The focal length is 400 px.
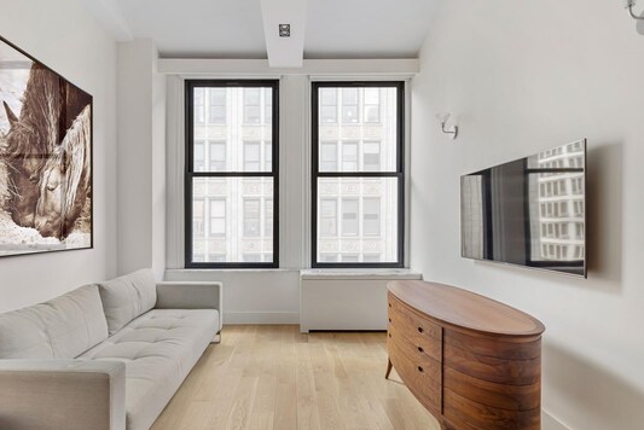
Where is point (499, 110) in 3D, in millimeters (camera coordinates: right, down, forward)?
(1177, -693, 2748)

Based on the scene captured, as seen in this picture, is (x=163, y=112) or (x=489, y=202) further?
(x=163, y=112)

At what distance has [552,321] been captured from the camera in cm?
220

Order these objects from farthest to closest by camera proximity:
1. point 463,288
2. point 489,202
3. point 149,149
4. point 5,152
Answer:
point 149,149 > point 463,288 > point 489,202 > point 5,152

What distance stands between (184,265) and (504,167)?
3446 mm

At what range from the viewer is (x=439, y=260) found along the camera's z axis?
3.79 m

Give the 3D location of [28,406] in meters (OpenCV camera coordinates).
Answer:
(-1.13, 0.74, 1.44)

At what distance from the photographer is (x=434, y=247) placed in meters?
3.93

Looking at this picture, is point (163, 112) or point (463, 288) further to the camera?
point (163, 112)

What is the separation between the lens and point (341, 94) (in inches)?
188

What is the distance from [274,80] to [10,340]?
3723 mm

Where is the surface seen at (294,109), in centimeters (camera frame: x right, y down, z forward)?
(-33, -121, 459)

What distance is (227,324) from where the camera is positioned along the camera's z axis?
14.5ft

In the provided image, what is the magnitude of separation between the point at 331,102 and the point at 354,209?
1.30 metres

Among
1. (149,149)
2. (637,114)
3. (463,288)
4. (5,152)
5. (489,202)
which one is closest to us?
(637,114)

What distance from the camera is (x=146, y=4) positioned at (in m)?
3.65

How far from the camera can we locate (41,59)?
2648 millimetres

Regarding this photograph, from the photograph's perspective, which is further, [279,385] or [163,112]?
[163,112]

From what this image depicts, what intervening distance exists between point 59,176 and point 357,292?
9.50ft

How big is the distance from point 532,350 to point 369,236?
2972mm

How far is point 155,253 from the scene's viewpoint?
403cm

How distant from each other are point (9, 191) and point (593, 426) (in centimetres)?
334

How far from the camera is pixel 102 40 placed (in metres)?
3.62
